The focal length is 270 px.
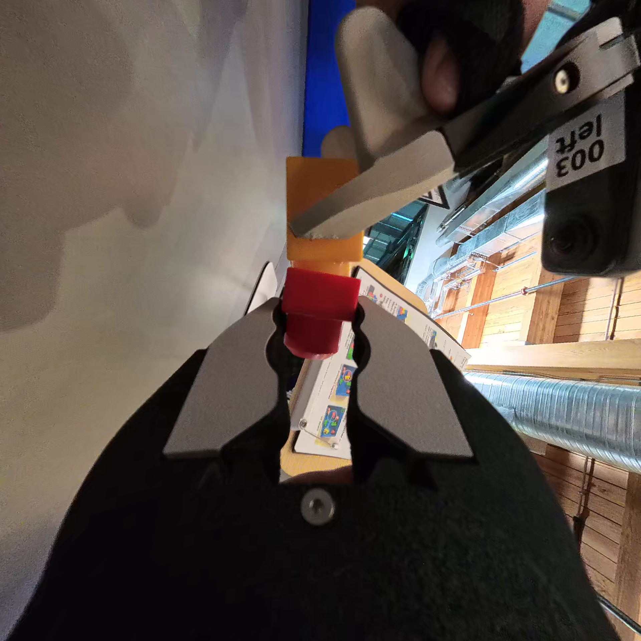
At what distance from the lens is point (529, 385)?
214.8 centimetres

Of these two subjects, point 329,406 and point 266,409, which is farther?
point 329,406

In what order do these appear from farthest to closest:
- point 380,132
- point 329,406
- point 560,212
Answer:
1. point 329,406
2. point 560,212
3. point 380,132

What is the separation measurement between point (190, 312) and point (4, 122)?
15.7cm

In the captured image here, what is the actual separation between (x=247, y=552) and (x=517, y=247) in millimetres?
5213

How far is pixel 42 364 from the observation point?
10.7 centimetres

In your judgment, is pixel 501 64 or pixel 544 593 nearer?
pixel 544 593

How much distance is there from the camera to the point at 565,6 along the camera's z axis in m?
3.191

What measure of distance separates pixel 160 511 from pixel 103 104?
0.129 metres

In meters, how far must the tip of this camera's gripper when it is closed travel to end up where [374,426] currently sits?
0.085

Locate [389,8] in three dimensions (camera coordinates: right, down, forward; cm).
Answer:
(2.5, -11.3, 9.8)

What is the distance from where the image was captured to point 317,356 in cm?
12.4

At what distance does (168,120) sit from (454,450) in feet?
0.569

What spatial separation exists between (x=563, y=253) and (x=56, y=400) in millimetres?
263

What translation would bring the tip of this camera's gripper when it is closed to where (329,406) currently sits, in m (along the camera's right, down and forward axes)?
(0.013, 0.136, 0.254)

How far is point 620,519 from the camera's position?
6.591 feet

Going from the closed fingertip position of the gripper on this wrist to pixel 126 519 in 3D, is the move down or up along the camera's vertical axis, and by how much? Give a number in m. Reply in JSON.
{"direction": "down", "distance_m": 0.047}

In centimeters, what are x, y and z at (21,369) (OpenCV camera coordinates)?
(-11.0, 1.8, 9.9)

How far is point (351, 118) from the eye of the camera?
0.295ft

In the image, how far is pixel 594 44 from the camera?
80 mm

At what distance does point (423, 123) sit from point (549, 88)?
3.5 cm

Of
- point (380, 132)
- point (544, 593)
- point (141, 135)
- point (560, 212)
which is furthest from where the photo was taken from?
point (560, 212)

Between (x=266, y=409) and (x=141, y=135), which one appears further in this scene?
(x=141, y=135)

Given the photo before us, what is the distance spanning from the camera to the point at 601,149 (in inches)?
4.89

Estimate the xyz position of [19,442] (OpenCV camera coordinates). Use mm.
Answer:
(-122, 49, 109)

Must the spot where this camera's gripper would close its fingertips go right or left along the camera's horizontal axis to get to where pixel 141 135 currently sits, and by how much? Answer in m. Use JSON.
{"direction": "left", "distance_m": 0.076}

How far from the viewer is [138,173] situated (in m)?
0.120
